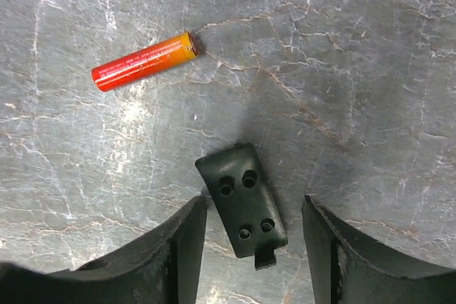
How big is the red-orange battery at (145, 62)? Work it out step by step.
Actual span ≈ 4.6 cm
Opposite edges: (94, 83), (201, 41)
Span in the image = √((201 - 94)² + (83 - 41)²) = 115 px
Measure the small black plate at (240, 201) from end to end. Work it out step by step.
Actual span ≈ 6.1 cm
Opposite edges: (222, 149), (267, 266)
Span in the image = √((267 - 222)² + (266 - 149)²) = 125 px
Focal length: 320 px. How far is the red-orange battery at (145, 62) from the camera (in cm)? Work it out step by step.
Depth = focal length · actual span / span in the image = 320 · 4.6 / 115 = 12.8 cm
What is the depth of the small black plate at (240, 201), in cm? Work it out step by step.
Depth = focal length · actual span / span in the image = 320 · 6.1 / 125 = 15.6 cm
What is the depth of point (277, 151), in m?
0.144
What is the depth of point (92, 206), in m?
0.153
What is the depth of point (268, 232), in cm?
14.9
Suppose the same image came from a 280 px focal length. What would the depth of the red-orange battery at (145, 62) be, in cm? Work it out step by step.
Depth = focal length · actual span / span in the image = 280 · 4.6 / 115 = 11.2 cm
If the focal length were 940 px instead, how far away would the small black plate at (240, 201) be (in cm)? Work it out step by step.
Depth = focal length · actual span / span in the image = 940 · 6.1 / 125 = 45.9 cm
